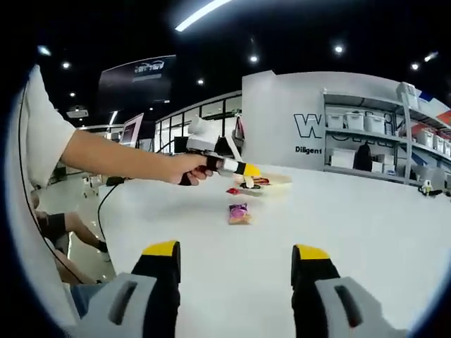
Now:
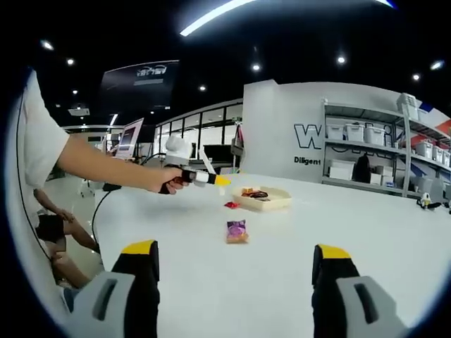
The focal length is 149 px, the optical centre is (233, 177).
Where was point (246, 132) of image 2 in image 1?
[246, 124]
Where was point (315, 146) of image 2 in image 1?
[315, 136]
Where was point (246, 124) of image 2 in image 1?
[245, 116]
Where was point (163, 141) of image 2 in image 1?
[163, 136]
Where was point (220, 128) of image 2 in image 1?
[220, 121]
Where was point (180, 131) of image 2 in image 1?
[180, 126]
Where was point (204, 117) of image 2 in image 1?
[204, 111]
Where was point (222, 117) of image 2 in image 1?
[221, 110]
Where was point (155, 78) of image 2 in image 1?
[153, 73]
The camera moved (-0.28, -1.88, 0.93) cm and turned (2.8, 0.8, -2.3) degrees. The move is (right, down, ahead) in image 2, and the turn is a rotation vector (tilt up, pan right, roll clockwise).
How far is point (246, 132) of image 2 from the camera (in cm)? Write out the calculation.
In image 1: (246, 124)
Lens distortion: small
Corrected for the turn = (246, 124) rotated by (-2.8, -0.8, 2.3) degrees = (246, 133)
Disparity in y = 133 - 132 = 1 px, too small to triangulate
Estimated depth ≈ 287.2 cm
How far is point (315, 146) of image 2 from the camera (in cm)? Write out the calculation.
In image 1: (315, 136)
Lens distortion: too large to triangulate
Estimated depth ≈ 231.2 cm
